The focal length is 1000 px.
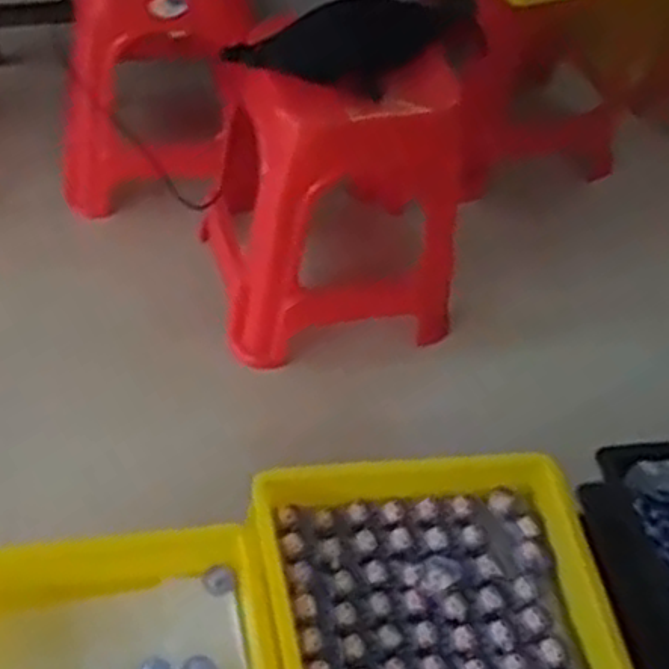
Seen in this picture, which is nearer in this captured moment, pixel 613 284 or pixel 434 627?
pixel 434 627

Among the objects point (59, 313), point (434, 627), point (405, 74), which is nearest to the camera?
point (434, 627)

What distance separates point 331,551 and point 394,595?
0.312 ft

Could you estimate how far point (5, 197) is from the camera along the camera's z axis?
1.897 metres

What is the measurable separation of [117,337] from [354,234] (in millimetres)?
537

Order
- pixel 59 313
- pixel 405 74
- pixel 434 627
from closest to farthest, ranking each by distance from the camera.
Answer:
pixel 434 627, pixel 405 74, pixel 59 313

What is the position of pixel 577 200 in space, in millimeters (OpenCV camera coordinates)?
(487, -275, 2137)

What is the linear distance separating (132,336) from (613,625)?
3.424 ft

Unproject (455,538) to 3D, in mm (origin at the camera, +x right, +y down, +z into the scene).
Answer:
(155, 270, 1364)

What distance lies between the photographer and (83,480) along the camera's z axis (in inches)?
76.18

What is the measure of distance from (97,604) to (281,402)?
2.490 ft

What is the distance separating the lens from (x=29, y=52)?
7.163 feet

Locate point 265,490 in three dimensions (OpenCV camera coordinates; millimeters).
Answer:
(-93, 205, 1321)

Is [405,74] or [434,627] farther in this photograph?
[405,74]

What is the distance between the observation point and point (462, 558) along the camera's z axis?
4.427 ft

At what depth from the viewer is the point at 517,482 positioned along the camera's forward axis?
140.2cm

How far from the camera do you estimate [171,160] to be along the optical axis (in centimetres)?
180.4

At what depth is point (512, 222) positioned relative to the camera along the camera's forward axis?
209.2 centimetres

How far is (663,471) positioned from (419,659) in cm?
38.8

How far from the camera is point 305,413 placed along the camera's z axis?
6.421 feet

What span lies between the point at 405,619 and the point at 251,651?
203 millimetres

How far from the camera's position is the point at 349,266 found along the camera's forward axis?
2156mm
